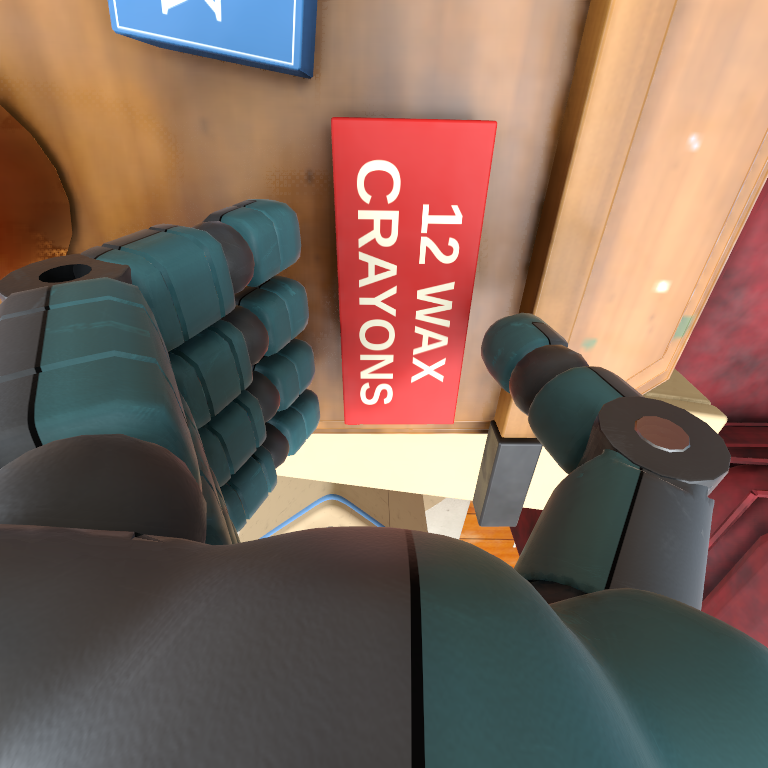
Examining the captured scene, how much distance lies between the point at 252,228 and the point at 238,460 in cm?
7.8

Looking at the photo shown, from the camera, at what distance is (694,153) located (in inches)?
7.22

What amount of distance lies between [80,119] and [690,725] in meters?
0.250

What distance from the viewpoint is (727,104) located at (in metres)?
0.173

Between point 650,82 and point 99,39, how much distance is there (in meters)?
0.211

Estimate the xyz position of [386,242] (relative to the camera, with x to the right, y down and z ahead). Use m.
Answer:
(0.001, -0.059, 0.167)

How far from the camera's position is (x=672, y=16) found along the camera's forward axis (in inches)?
5.61

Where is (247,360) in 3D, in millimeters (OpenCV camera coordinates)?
(-45, -8, 134)

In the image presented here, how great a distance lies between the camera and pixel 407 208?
16.0 centimetres

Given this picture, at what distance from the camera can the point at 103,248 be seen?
0.098 metres

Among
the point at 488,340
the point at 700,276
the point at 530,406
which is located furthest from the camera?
the point at 700,276

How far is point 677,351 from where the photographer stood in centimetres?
26.2

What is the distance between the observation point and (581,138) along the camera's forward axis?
162 mm

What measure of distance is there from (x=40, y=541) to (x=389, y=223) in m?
0.153

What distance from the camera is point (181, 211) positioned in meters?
0.191

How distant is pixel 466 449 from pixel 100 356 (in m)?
0.432

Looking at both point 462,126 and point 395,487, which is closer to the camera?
point 462,126

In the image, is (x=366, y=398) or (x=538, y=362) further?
(x=366, y=398)

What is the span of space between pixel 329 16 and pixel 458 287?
11.4 cm

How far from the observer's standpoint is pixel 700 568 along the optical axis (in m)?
0.084

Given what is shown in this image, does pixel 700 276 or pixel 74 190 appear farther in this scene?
pixel 700 276

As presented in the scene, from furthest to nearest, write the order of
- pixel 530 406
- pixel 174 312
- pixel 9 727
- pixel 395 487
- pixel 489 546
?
pixel 489 546 → pixel 395 487 → pixel 530 406 → pixel 174 312 → pixel 9 727

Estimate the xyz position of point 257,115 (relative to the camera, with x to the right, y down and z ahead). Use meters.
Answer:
(-0.054, -0.114, 0.171)
